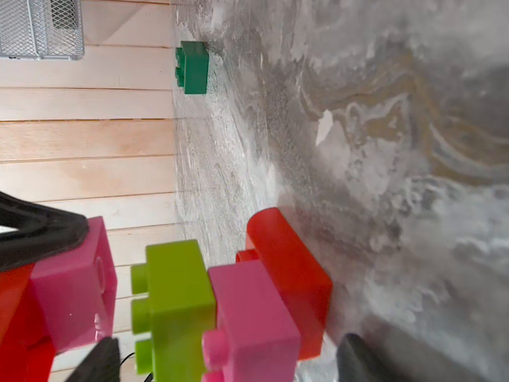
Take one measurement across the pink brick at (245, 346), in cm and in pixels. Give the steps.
Actual size ≈ 2.6 cm
Edge pixels: (202, 345), (299, 348)
Size in pixels = √((299 − 202)² + (348 − 345)²) = 97 px
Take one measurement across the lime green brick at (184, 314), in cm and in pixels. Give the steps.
Actual size ≈ 2.4 cm
Edge pixels: (132, 321), (215, 310)
Size in pixels = √((215 − 132)² + (321 − 310)²) = 84 px
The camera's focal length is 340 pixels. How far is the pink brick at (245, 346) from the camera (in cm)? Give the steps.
Distance from the camera = focal length × actual size ÷ size in pixels = 340 × 2.6 ÷ 97 = 9.1 cm
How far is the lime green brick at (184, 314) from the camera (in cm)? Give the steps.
Distance from the camera = focal length × actual size ÷ size in pixels = 340 × 2.4 ÷ 84 = 9.7 cm
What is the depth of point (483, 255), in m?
0.06
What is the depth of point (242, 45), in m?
0.19
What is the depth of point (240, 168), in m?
0.21
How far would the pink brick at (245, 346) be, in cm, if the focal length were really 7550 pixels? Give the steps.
Distance from the camera = focal length × actual size ÷ size in pixels = 7550 × 2.6 ÷ 97 = 202.4 cm
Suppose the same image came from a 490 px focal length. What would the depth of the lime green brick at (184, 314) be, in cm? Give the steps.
Distance from the camera = focal length × actual size ÷ size in pixels = 490 × 2.4 ÷ 84 = 14.0 cm
